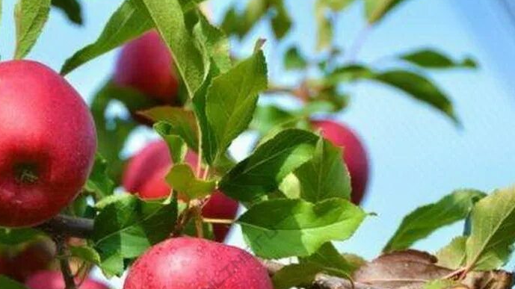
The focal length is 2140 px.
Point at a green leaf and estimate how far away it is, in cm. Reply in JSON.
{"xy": [297, 226], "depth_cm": 106.7}
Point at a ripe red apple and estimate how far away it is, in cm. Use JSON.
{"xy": [11, 145], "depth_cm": 100.5}
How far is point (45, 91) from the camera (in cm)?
102.7
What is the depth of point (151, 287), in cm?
100.8
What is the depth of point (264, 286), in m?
1.03
